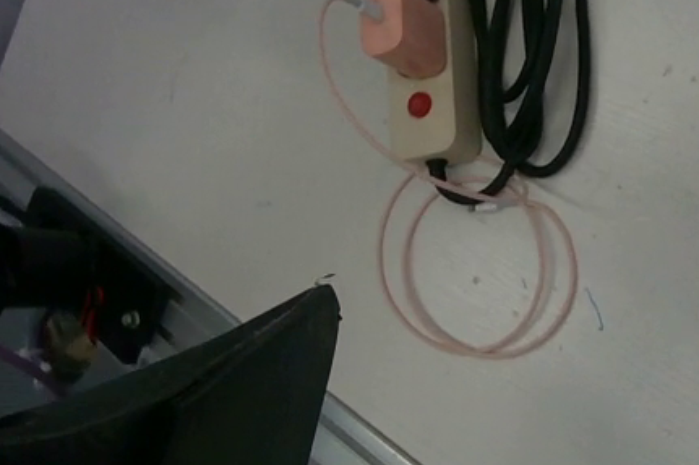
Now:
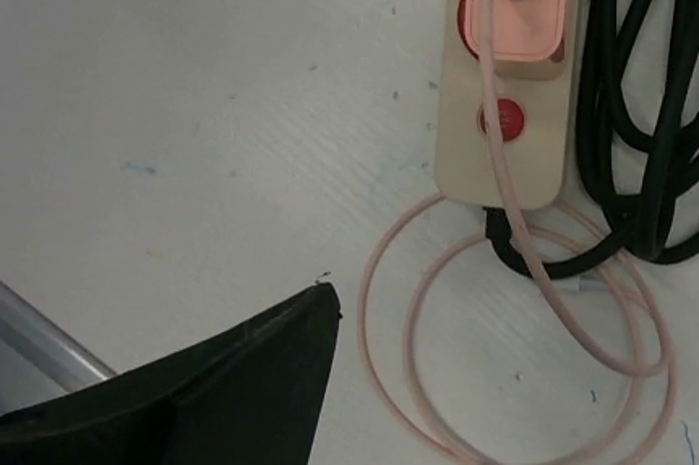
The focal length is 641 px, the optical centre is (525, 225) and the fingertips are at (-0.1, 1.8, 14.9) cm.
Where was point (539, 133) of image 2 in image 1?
[440, 107]
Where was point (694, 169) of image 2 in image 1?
[546, 110]
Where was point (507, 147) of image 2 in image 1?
[423, 121]
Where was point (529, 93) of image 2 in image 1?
[430, 85]
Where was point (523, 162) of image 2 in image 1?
[432, 127]
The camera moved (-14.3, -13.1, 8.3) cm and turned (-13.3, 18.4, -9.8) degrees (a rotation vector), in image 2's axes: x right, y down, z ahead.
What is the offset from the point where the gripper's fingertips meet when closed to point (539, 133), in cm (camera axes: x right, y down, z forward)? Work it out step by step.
Same point in image 1: (440, 107)
Lens distortion: small
With the camera's turn undone = (440, 107) rotated by (13.3, -18.4, 9.8) degrees = (237, -114)
Parallax in x = 237 - 539 = -302 px
Pixels from centre = 237 - 525 = -288 px
Depth = (focal length * move right - pixels from centre * move ahead) / parallax = (641 * (-14.3) - (-288) * 8.3) / (-302) = (-9166.3 - (-2390.4)) / (-302) = -6775.9 / (-302) = 22.4 cm
Right of the camera = (x - centre x) * depth / focal length = (539 - 525) * 22.4 / 641 = 0.5 cm
Down from the camera = (y - centre y) * depth / focal length = (133 - 225) * 22.4 / 641 = -3.2 cm
Offset = (right, down, depth) - fingertips = (0.5, -3.2, 22.4) - (-0.1, 1.8, 14.9) = (0.6, -5.0, 7.5) cm
Would closing now pinch that exact spot? no
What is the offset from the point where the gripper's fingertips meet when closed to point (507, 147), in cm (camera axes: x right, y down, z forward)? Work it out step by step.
Same point in image 1: (423, 121)
Lens distortion: small
With the camera's turn undone = (423, 121) rotated by (13.3, -18.4, 9.8) degrees = (213, -103)
Parallax in x = 213 - 507 = -294 px
Pixels from centre = 213 - 525 = -312 px
Depth = (focal length * move right - pixels from centre * move ahead) / parallax = (641 * (-14.3) - (-312) * 8.3) / (-294) = (-9166.3 - (-2589.6)) / (-294) = -6576.7 / (-294) = 22.4 cm
Right of the camera = (x - centre x) * depth / focal length = (507 - 525) * 22.4 / 641 = -0.6 cm
Down from the camera = (y - centre y) * depth / focal length = (147 - 225) * 22.4 / 641 = -2.7 cm
Offset = (right, down, depth) - fingertips = (-0.6, -2.7, 22.4) - (-0.1, 1.8, 14.9) = (-0.5, -4.5, 7.5) cm
Would closing now pinch that exact spot? no
